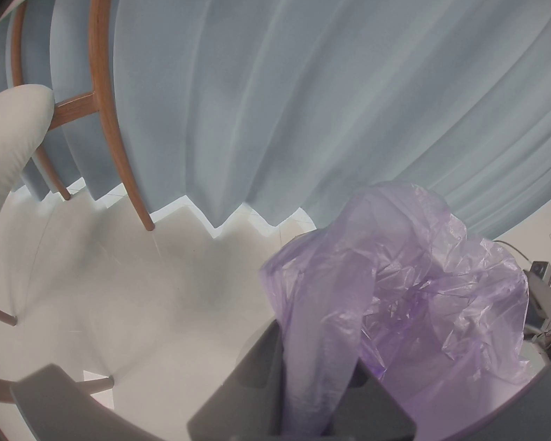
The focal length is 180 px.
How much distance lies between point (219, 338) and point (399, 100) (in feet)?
2.383

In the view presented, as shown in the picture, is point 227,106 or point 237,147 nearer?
point 227,106

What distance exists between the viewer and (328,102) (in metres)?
0.289

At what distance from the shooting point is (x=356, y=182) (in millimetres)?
487

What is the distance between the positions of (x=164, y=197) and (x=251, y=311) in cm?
40.3

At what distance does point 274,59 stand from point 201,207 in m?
0.412

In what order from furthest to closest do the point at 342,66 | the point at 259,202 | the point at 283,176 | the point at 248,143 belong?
the point at 259,202 → the point at 283,176 → the point at 248,143 → the point at 342,66

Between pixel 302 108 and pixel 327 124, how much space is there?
6.3 centimetres

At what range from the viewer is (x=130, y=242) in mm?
440

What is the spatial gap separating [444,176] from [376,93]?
417 millimetres

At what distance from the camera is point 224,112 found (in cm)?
27.4

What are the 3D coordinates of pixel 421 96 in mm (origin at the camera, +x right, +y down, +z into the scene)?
(313, -280, 272)

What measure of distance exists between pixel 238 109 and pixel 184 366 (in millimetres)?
545

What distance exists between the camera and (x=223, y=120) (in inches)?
11.28

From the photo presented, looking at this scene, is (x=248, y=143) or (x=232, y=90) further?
(x=248, y=143)

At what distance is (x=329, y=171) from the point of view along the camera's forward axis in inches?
21.20

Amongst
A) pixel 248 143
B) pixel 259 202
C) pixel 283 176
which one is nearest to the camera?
pixel 248 143

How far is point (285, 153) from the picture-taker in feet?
1.354

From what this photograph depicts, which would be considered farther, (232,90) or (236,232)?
(236,232)

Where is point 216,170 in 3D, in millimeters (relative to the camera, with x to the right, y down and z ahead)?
(-127, -105, 374)

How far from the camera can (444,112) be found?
250 mm

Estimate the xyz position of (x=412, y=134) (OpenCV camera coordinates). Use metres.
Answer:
(0.312, -0.205, 0.323)

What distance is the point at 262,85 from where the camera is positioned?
0.786 feet
